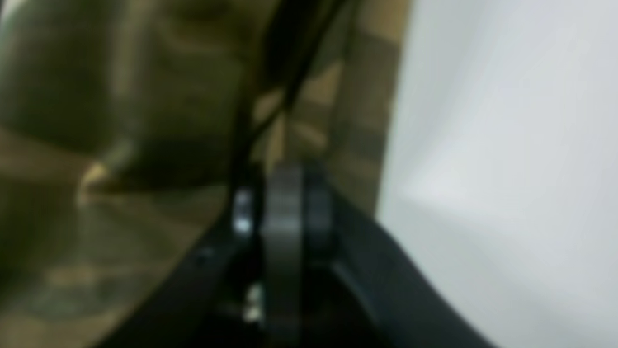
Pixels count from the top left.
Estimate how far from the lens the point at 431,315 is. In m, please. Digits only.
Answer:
0.068
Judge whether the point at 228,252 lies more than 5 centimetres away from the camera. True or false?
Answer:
True.
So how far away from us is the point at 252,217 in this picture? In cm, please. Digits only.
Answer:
9.4
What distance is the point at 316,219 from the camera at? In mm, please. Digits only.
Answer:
91
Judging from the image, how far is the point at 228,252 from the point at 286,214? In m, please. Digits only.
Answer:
0.014
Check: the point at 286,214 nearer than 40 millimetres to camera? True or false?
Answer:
False.
